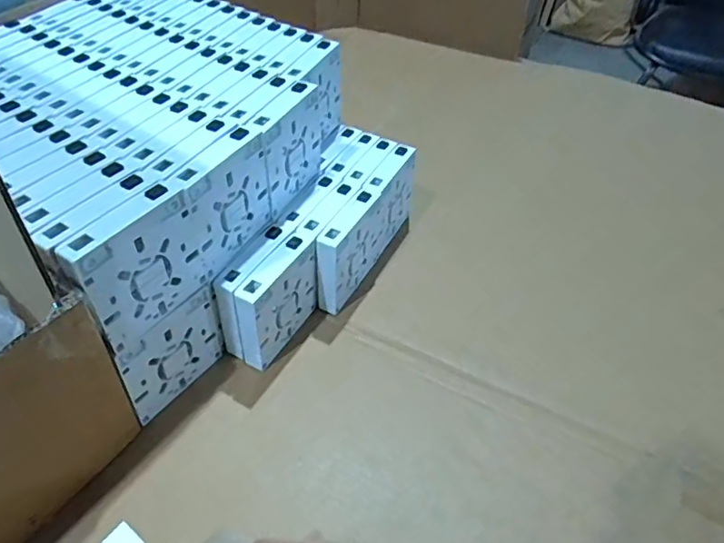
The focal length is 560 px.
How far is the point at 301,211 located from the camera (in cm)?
48.9

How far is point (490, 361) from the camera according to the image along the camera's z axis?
0.48 metres

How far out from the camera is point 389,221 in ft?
1.87

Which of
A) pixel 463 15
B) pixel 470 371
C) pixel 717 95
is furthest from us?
pixel 717 95

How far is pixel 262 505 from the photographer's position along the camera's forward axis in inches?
15.22

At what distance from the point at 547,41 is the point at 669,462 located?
2492mm

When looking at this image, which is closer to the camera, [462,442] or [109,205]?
[109,205]

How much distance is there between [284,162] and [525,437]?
0.29m

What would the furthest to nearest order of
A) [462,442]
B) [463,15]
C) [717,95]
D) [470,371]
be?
1. [717,95]
2. [463,15]
3. [470,371]
4. [462,442]

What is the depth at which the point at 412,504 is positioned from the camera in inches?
15.54

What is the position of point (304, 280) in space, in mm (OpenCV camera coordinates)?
(-50, 8, 483)

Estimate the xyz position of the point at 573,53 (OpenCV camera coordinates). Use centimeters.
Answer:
(96.3, -99.6, 256.9)

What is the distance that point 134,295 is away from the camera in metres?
0.36

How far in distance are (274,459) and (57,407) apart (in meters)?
0.15

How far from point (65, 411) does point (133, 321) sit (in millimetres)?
68

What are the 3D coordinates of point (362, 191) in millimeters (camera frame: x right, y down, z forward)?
(0, -74, 510)

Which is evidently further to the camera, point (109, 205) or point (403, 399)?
point (403, 399)

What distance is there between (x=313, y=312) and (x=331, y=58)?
9.56 inches

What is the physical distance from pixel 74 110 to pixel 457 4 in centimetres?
75.9

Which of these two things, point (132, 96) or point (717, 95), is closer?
point (132, 96)

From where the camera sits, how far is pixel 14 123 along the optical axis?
40.7cm

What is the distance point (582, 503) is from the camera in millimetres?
402

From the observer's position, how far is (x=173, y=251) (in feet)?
1.24
